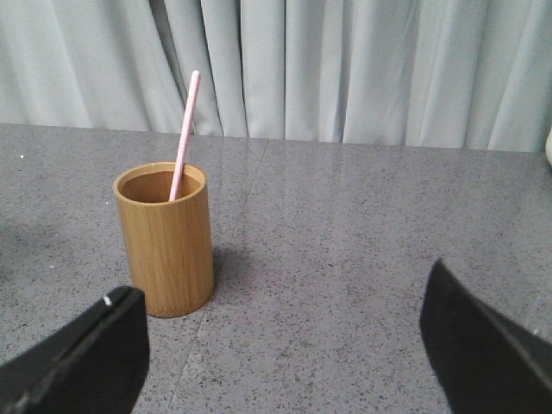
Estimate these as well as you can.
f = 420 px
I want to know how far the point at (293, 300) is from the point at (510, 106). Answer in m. approx. 0.535 meters
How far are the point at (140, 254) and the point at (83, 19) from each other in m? approx. 0.546 meters
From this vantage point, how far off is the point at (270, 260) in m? approx. 0.494 meters
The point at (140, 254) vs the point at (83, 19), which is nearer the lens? the point at (140, 254)
